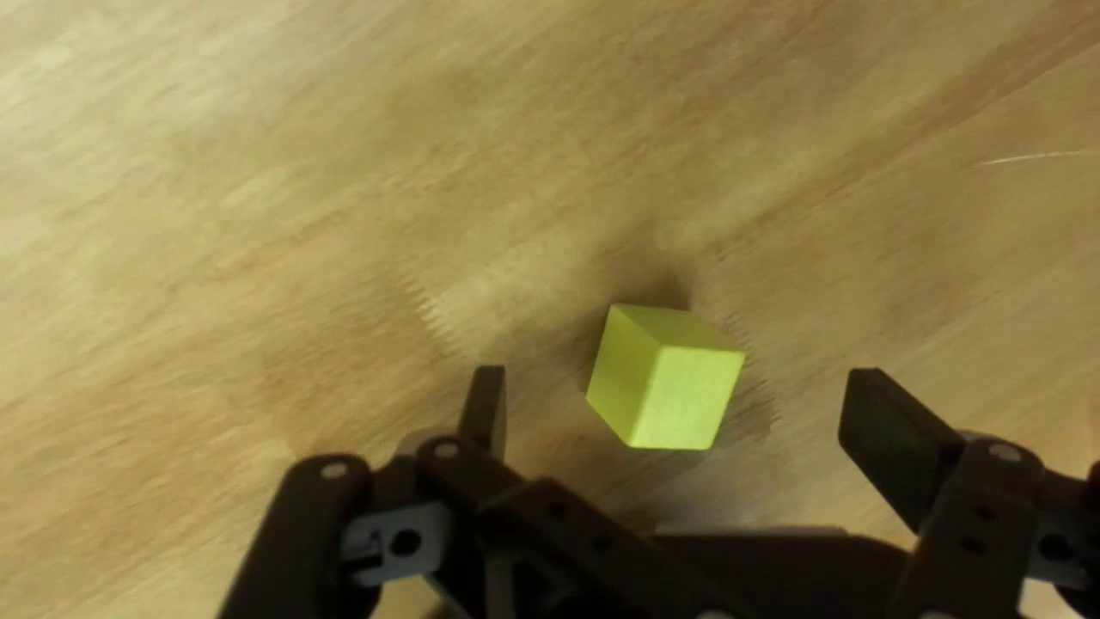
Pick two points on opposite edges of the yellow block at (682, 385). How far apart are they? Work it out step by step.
True span ≈ 4.2 cm
Opposite edges: (595, 362), (731, 398)
Apparent span = √((731 − 595)² + (398 − 362)²) = 141 px
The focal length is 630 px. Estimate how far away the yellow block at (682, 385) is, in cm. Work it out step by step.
Distance from the camera = focal length × true span ÷ apparent span = 630 × 4.2 ÷ 141 = 18.8 cm
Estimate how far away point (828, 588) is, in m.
0.085
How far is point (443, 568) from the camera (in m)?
0.115
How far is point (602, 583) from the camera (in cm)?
7.6
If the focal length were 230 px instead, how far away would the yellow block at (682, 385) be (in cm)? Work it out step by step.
Distance from the camera = focal length × true span ÷ apparent span = 230 × 4.2 ÷ 141 = 6.9 cm
